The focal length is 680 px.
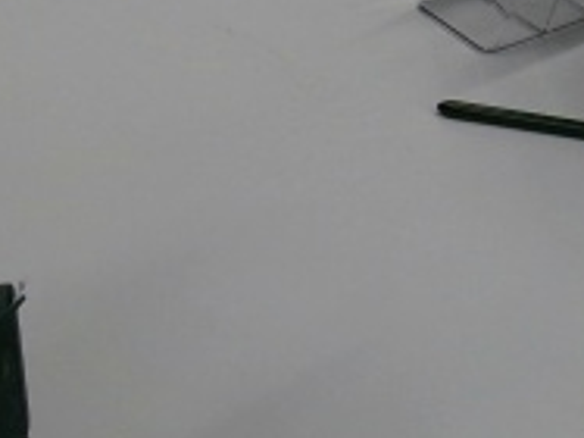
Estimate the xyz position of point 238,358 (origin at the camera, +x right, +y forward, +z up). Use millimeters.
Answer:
(-18, 225, -47)

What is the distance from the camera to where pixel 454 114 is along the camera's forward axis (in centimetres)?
32.8

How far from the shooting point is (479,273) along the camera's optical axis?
0.856 ft

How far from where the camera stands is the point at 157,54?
34.6 cm

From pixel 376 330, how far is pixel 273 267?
4.5cm

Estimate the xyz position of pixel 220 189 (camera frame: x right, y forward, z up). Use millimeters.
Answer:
(-30, 282, 12)

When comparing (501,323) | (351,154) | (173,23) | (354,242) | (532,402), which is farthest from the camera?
(173,23)

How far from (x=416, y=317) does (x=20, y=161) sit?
0.175 m

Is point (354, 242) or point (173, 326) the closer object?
point (173, 326)

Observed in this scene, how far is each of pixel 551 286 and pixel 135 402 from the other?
0.520 feet

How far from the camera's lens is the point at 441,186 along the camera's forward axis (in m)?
0.294

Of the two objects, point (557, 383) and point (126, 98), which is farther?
point (126, 98)

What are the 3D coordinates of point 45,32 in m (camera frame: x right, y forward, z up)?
(-0.129, 0.353, 0.097)

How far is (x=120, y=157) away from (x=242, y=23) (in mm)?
123

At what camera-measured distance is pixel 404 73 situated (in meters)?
0.351

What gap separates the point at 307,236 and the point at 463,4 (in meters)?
0.180

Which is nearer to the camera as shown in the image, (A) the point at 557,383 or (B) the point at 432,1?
(A) the point at 557,383

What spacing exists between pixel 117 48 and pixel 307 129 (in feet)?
0.367

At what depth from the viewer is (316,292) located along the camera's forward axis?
247 mm

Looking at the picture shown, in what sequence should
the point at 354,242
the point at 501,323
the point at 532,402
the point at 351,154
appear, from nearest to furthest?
the point at 532,402 < the point at 501,323 < the point at 354,242 < the point at 351,154

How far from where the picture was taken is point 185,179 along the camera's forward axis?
284 millimetres

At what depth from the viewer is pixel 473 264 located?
0.264m

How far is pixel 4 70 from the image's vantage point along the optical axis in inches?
12.89
